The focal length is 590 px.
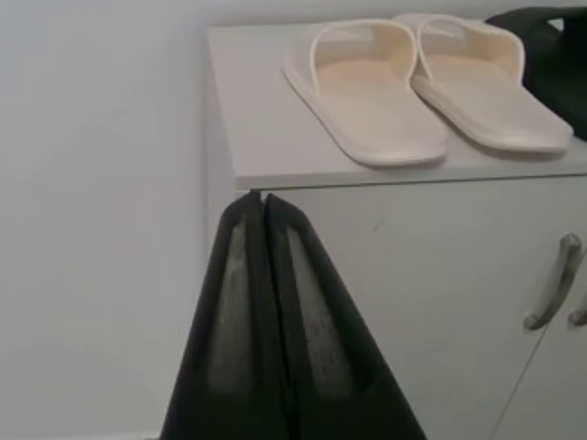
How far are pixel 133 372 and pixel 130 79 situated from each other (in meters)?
0.503

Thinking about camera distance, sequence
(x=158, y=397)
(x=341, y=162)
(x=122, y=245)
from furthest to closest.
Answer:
(x=158, y=397) > (x=122, y=245) > (x=341, y=162)

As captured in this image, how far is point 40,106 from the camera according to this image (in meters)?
0.650

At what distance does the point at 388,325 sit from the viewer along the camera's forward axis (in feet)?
1.669

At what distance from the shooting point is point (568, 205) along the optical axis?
47.1 cm

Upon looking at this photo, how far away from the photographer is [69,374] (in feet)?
2.976

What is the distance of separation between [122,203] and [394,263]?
41.4 cm

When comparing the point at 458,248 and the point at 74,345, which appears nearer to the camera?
the point at 458,248

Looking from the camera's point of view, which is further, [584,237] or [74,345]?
[74,345]

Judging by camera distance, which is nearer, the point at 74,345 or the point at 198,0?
the point at 198,0

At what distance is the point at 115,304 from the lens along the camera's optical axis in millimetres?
840

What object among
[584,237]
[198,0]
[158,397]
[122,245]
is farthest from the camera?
[158,397]

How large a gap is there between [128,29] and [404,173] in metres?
0.379

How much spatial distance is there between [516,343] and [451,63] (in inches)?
10.19

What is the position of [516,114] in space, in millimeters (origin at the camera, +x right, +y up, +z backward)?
(161, 78, -459)

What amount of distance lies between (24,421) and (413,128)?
0.862m

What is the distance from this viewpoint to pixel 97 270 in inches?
31.34

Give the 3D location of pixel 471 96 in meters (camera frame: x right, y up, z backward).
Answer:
(0.135, 0.096, -0.479)

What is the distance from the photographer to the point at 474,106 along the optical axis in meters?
0.461

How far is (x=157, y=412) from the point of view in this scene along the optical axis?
0.955m

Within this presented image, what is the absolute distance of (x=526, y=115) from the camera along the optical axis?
17.98 inches

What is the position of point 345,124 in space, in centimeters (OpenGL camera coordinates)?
(3.5, 6.8, -43.0)

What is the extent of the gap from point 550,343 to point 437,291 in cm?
15.2
